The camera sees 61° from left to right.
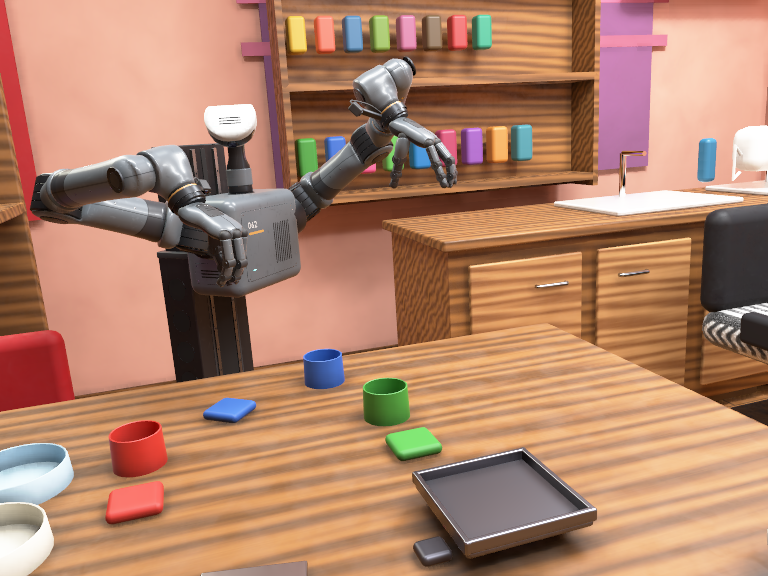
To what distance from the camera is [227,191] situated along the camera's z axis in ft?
5.90

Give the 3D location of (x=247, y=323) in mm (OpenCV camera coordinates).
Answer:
(-400, 104, 1897)

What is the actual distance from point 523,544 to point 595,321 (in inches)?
73.91

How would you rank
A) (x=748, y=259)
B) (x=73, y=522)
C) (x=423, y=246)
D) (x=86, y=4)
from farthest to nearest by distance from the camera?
(x=86, y=4)
(x=423, y=246)
(x=748, y=259)
(x=73, y=522)

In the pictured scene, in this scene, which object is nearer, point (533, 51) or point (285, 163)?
point (285, 163)

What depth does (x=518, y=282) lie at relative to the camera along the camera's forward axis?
2341mm

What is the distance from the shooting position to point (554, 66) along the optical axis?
339.5 cm

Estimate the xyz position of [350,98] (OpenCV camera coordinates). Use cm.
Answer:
(-16.1, -90.8, 310.1)

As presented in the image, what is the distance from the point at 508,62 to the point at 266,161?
4.374 feet

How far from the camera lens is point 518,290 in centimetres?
234.8

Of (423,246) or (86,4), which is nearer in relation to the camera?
(423,246)

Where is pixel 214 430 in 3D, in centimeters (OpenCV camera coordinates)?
(-28.7, 24.2, 109.6)

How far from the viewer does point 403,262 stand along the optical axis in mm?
2732

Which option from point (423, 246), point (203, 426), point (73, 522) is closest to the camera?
point (73, 522)

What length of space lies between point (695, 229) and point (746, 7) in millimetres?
2136

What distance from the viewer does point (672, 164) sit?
391.9 centimetres

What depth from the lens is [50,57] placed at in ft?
9.20

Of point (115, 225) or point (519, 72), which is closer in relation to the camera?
point (115, 225)

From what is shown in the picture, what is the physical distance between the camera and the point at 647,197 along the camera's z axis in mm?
2863

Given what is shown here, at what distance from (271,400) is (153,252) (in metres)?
2.13

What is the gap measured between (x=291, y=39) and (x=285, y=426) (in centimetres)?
219.6

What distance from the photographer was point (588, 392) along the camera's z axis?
1.16 m

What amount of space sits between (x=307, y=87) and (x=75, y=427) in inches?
80.39
